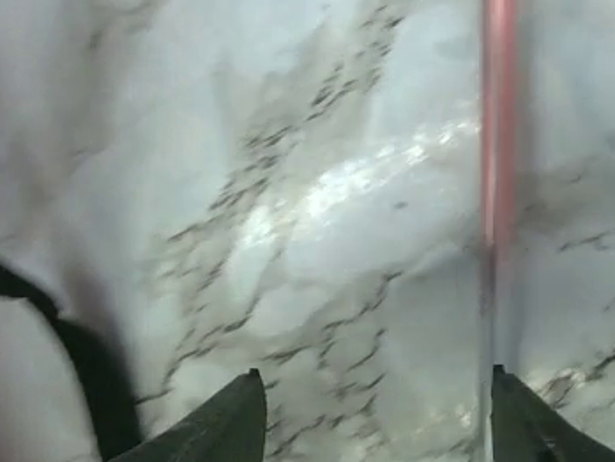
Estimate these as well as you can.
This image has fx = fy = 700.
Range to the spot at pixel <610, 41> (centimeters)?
It's roughly 14.4 cm from the lens.
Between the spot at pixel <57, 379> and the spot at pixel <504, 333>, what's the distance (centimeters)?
Estimated: 15.0 cm.
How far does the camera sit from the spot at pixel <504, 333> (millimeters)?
Maybe 168 mm.
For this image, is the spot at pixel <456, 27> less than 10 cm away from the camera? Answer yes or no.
no
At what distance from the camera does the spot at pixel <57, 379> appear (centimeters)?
I'd estimate 23.7 cm.
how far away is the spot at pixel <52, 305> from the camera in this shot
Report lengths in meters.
About 0.227 m.
